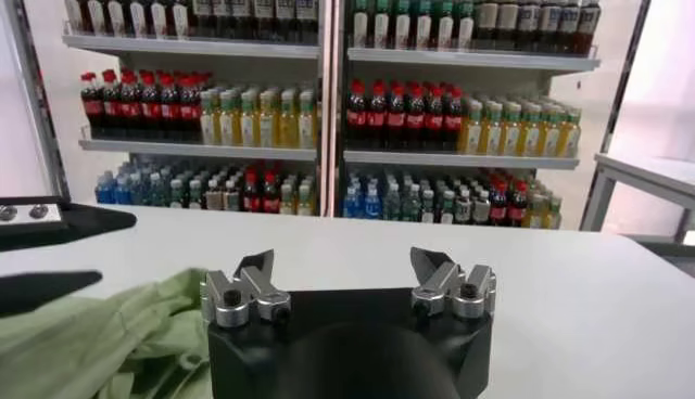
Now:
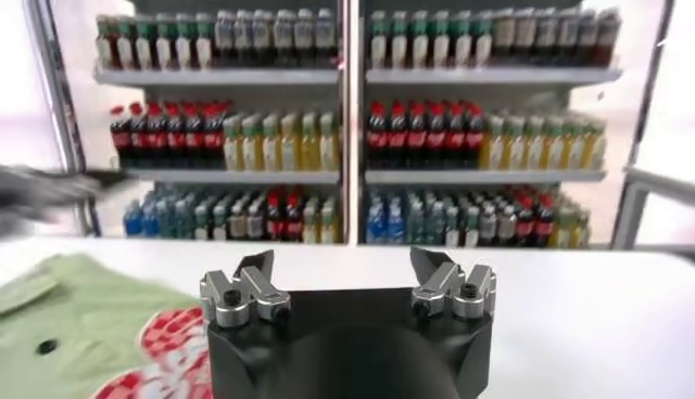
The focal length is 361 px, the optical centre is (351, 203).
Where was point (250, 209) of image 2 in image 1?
[227, 184]
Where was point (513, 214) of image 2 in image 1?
[487, 198]
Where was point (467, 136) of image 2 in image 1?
[446, 119]
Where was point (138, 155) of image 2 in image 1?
[111, 124]
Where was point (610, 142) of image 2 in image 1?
[584, 131]
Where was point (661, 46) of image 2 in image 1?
[637, 37]
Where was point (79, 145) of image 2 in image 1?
[47, 112]
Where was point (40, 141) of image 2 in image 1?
[8, 106]
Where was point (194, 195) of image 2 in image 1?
[170, 168]
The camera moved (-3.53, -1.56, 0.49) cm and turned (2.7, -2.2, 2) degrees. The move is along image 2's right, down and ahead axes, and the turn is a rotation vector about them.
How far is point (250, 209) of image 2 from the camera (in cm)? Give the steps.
Match in image 1: (227, 184)
Lens distortion: small
Corrected for the turn = (227, 184) rotated by (-2.7, 2.2, -2) degrees = (242, 205)
Shift in x = 242 - 250 = -8 px, too small to triangulate
Depth: about 143.5 cm
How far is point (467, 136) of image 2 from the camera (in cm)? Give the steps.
Match in image 1: (446, 119)
Lens distortion: small
Corrected for the turn = (446, 119) rotated by (-2.7, 2.2, -2) degrees = (457, 132)
Shift in x = 457 - 467 = -10 px
Pixels from centre = 457 - 351 = 106 px
Depth = (focal length * move right - pixels from centre * move ahead) / shift = (361 * (-3.53) - 106 * 0.49) / (-10) = (-1274.33 - 51.94) / (-10) = -1326.27 / (-10) = 132.6 cm
